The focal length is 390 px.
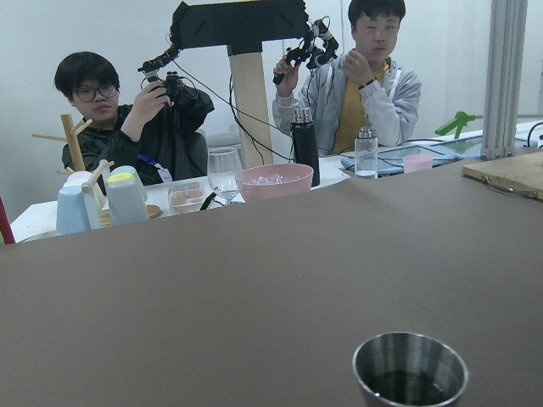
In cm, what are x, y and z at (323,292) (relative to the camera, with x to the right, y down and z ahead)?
(5.8, 9.8, 44.6)

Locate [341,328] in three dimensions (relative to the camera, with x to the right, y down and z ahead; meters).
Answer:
(0.067, 0.119, 0.381)

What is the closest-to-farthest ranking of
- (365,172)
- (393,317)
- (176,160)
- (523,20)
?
(393,317) → (523,20) → (365,172) → (176,160)

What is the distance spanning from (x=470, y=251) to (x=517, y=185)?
0.255m

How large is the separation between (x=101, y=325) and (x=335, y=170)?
39.04 inches

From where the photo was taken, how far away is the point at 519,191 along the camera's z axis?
0.653 metres

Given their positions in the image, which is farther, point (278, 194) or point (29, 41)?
point (29, 41)

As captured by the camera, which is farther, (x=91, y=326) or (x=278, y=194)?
(x=278, y=194)

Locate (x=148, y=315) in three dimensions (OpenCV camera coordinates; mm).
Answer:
(-137, 122, 437)

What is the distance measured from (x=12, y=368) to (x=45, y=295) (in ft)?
0.463

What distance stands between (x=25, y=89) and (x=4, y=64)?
158 millimetres

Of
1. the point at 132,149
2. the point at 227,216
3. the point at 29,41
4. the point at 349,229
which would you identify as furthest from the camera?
the point at 29,41

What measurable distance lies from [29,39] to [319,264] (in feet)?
7.815

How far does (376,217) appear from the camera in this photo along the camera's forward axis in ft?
2.069

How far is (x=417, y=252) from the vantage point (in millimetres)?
511

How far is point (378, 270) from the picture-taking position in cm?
47.7

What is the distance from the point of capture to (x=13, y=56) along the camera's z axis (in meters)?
2.165

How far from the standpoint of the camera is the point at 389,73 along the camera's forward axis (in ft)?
5.223

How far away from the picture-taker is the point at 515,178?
27.00 inches

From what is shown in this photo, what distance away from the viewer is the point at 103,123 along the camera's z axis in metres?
1.409

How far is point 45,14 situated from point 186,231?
2.146m

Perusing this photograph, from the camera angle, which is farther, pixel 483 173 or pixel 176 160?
pixel 176 160

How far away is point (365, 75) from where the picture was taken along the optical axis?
136.7 cm
